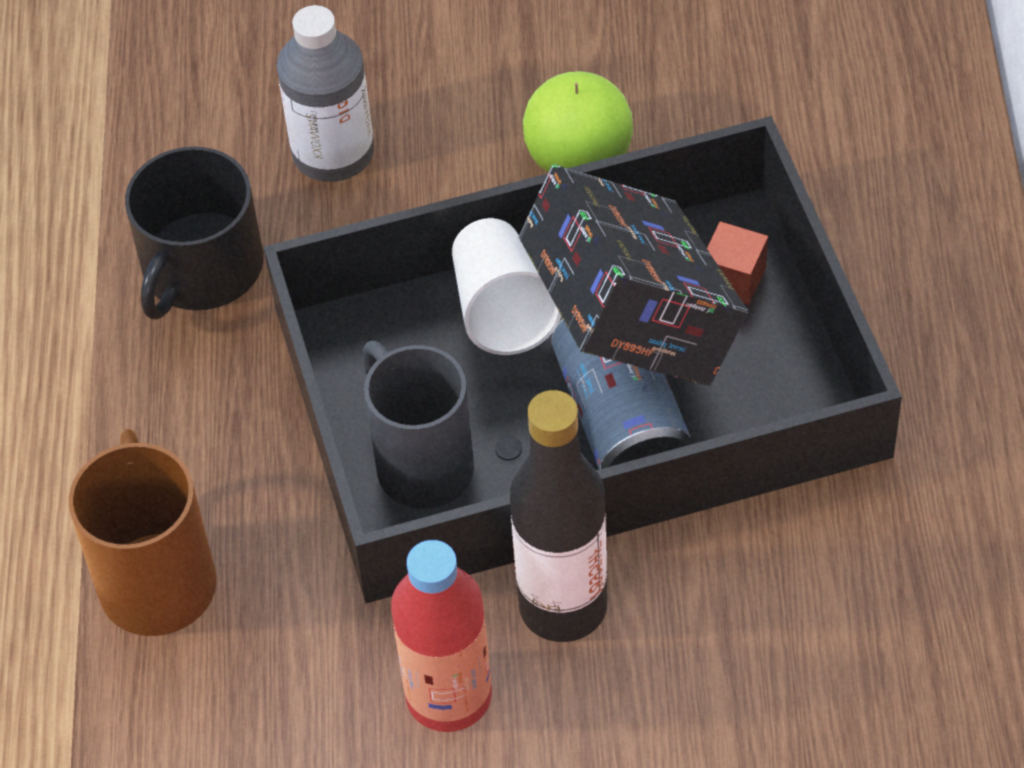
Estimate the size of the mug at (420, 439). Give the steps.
Actual size ≈ 11.7 cm
Edges: (411, 346), (427, 508)
Size in pixels = √((427 − 411)² + (508 − 346)²) = 163 px
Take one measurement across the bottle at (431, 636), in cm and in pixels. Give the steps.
Actual size ≈ 5.6 cm
Edges: (396, 642), (485, 629)
Size in pixels = √((485 − 396)² + (642 − 629)²) = 90 px
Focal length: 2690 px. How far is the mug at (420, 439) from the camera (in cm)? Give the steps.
Distance = focal length × actual size / size in pixels = 2690 × 11.7 / 163 = 193.1 cm
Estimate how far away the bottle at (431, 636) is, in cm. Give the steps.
Distance = focal length × actual size / size in pixels = 2690 × 5.6 / 90 = 167.4 cm
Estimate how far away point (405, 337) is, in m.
1.939
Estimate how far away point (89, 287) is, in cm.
307.8
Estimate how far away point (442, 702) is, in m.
1.726
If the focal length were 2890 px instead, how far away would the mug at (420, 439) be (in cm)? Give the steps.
Distance = focal length × actual size / size in pixels = 2890 × 11.7 / 163 = 207.4 cm
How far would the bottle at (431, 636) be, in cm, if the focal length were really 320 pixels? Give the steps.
Distance = focal length × actual size / size in pixels = 320 × 5.6 / 90 = 19.9 cm
